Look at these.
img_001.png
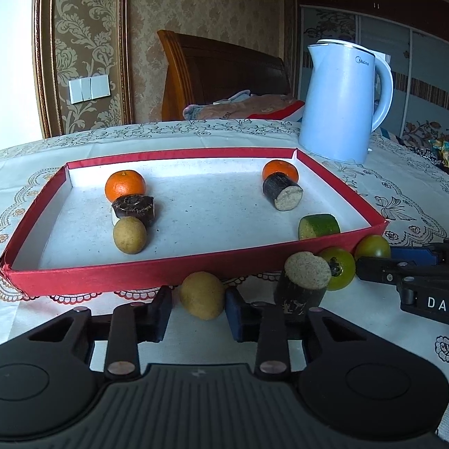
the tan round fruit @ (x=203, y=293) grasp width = 1.2 inches
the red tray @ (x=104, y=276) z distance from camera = 6.1 inches
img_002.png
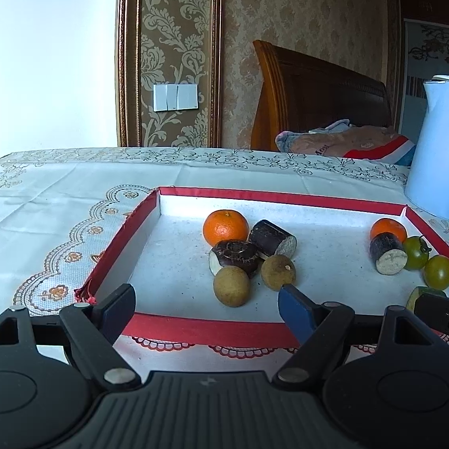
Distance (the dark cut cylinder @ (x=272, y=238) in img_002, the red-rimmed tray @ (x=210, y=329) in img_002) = 4.3 inches
